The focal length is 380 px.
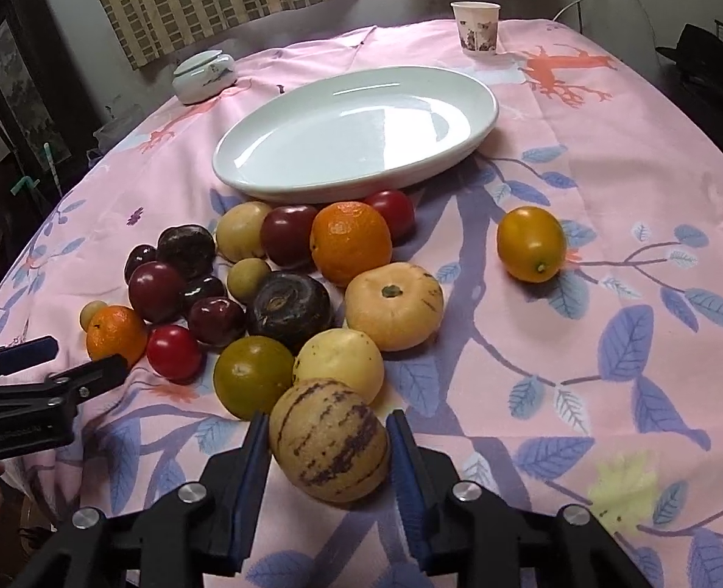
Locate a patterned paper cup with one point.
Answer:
[477,27]

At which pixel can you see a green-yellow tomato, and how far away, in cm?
(253,377), 14.6 cm

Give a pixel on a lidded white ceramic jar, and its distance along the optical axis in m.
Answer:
(204, 77), 0.587 m

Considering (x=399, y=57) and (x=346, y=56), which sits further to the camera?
(x=346, y=56)

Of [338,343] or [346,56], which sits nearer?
[338,343]

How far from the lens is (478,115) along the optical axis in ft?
0.919

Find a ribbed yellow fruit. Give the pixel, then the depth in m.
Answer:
(395, 307), 0.161 m

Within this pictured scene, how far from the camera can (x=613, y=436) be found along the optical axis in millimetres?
109

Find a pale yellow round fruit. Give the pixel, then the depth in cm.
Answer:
[340,365], 13.7 cm

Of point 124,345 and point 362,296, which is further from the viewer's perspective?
point 124,345

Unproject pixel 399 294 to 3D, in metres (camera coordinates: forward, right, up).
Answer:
(0.165, 0.017, 0.000)

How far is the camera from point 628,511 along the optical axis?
0.089m

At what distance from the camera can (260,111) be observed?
366mm

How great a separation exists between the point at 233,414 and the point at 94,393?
0.079 m

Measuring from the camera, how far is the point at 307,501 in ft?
0.382

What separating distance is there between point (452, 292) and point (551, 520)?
5.40 inches

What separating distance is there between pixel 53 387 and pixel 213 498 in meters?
0.117

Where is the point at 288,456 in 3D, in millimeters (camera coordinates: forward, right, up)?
(96, -20, -45)

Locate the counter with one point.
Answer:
(641, 185)

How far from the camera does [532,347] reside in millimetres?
159

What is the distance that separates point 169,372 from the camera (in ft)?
0.592

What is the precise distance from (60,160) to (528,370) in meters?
2.003

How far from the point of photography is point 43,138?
1193mm
